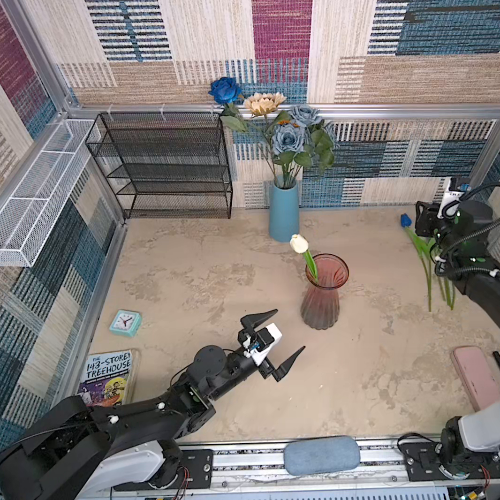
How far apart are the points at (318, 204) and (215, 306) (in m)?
0.527
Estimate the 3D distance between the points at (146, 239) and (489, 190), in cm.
111.3
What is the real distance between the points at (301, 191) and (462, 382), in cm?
73.9
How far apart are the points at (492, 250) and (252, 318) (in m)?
0.842
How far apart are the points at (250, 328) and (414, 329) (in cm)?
49.2
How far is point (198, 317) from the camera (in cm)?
99.0
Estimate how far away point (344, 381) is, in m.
0.865
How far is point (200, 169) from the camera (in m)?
1.152
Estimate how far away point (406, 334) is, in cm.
95.0
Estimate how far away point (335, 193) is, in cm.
124.5
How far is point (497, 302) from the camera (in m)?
0.572
